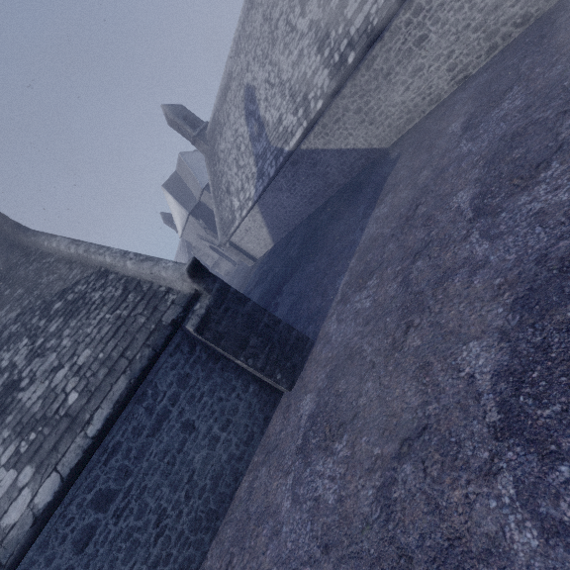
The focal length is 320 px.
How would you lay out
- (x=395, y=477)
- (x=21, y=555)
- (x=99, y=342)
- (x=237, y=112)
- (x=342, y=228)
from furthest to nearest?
(x=237, y=112)
(x=342, y=228)
(x=99, y=342)
(x=21, y=555)
(x=395, y=477)

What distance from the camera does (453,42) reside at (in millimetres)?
8408

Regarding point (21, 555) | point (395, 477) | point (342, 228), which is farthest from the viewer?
point (342, 228)

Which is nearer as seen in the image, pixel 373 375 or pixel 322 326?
pixel 373 375

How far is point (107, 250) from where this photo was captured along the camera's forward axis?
808cm

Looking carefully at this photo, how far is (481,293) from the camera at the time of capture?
13.2 ft

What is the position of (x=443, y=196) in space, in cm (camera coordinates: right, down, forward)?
(312, -175, 623)

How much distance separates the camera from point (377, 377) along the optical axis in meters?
4.78

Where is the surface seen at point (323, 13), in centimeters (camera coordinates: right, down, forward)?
(131, -938, 1067)

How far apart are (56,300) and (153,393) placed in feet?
13.5

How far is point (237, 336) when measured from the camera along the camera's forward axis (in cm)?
661

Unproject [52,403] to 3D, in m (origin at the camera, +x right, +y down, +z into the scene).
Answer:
(-4.51, 2.29, 6.15)

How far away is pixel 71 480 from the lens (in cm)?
523

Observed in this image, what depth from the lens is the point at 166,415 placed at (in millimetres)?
6122

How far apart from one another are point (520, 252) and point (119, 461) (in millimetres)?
7023

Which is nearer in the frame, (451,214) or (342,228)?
(451,214)

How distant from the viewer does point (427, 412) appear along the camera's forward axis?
3.69 metres

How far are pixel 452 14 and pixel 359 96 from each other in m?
3.32

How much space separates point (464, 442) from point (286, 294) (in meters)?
8.91

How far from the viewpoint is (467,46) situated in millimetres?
8348

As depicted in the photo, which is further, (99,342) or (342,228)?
(342,228)

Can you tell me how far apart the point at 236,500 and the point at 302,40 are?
14835 mm

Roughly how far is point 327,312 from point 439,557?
5235 millimetres
